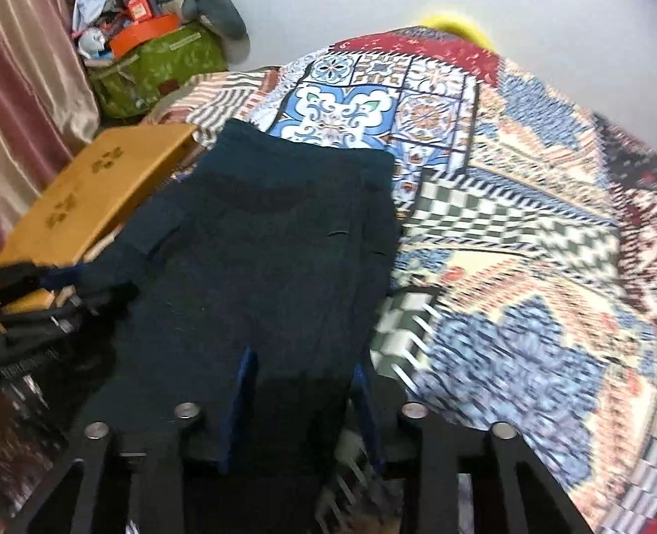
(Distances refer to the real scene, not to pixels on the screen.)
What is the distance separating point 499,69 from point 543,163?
177 mm

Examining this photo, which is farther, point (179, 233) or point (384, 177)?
point (384, 177)

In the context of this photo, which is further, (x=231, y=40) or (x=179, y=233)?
(x=231, y=40)

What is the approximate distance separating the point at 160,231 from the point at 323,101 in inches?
9.73

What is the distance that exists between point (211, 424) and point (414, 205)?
24.4 centimetres

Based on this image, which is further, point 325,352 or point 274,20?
point 274,20

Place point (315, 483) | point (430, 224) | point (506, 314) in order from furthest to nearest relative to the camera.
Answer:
1. point (430, 224)
2. point (506, 314)
3. point (315, 483)

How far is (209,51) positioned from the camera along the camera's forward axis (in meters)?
1.049

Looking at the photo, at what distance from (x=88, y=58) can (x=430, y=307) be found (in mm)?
1601

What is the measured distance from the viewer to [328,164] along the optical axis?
257 mm

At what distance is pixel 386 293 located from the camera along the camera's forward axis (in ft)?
0.597

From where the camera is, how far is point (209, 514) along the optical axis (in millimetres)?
91

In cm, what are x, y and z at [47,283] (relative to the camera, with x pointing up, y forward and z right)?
(-0.9, 14.8, -19.5)

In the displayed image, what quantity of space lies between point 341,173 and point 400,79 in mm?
172

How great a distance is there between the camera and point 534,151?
10.04 inches

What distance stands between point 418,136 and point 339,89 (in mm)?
120

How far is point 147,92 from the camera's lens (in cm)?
93.3

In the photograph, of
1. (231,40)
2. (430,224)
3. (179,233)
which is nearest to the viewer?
(179,233)

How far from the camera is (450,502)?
0.044m

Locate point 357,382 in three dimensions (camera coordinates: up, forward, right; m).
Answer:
(-0.038, 0.097, 0.010)

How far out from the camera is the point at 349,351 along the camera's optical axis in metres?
0.148

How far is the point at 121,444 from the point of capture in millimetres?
58

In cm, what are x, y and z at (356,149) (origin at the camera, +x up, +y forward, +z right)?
(10.6, 26.5, 2.7)
